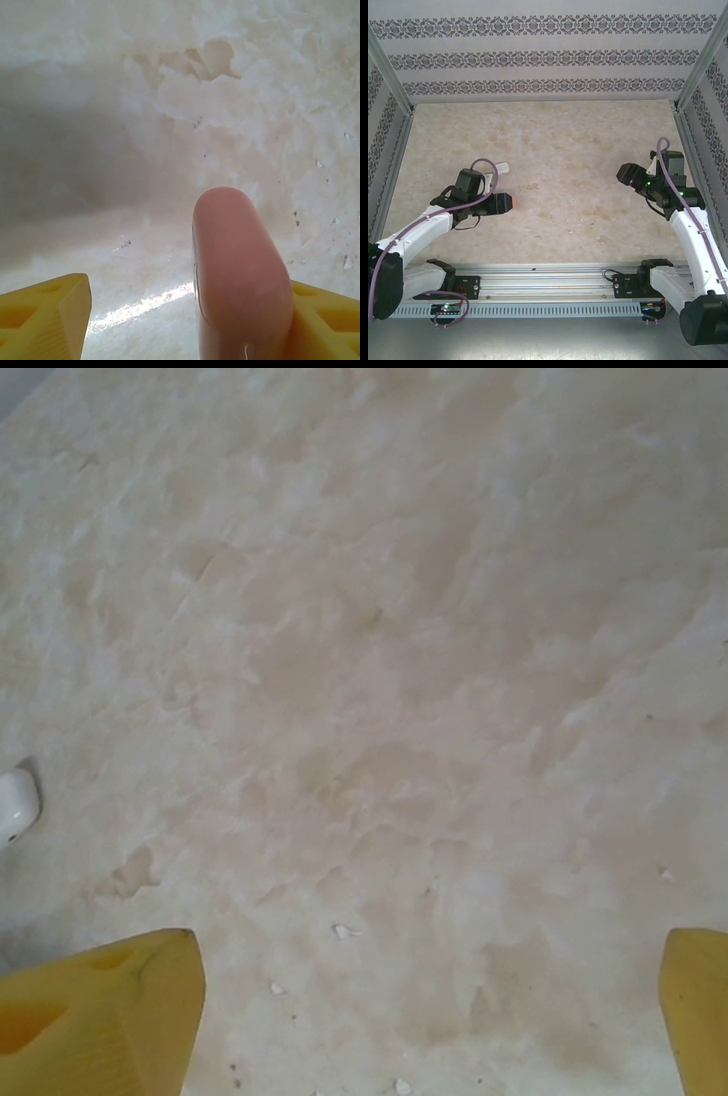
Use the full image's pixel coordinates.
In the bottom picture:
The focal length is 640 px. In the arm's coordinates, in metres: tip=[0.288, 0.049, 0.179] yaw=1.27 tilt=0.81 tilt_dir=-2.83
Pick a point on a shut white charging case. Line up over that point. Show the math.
Shut white charging case: pixel (5, 807)
Spot straight below the gripper: (662, 885)
Gap right in the picture ≈ -0.424 m
Gap up in the picture ≈ 0.038 m
Picture right, in the arm's axes = (cos(yaw), sin(yaw)) = (cos(1.27), sin(1.27)) = (0.296, 0.955)
Picture up, in the arm's axes = (-sin(yaw), cos(yaw)) = (-0.955, 0.296)
Move = gap right × picture right + gap up × picture up = -0.424 × (0.296, 0.955) + 0.038 × (-0.955, 0.296) = (-0.162, -0.394) m
Goal = tip + move = (0.288, 0.049) + (-0.162, -0.394) = (0.126, -0.345) m
Distance to move = √((-0.162)² + (-0.394)²) = 0.426 m
Lined up before moving (within 0.02 m)? 0.426 ≥ 0.02, so no
